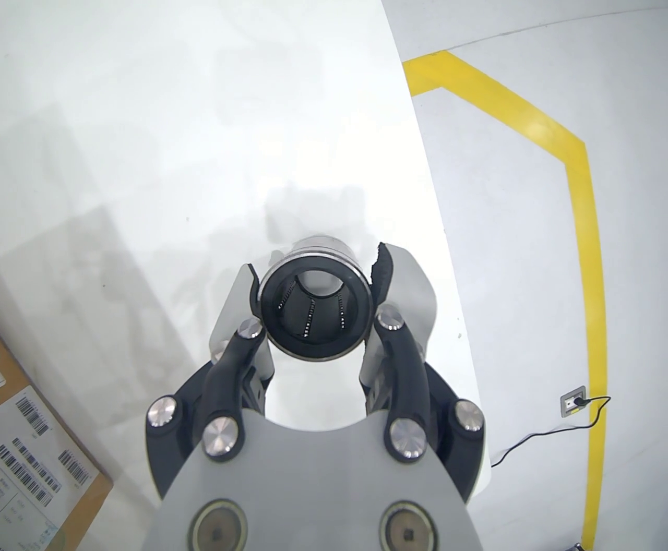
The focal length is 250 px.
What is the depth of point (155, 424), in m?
0.067
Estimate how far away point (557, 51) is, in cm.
68.8
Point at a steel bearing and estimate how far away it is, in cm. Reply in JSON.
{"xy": [314, 319], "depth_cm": 12.4}
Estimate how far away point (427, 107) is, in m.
0.711
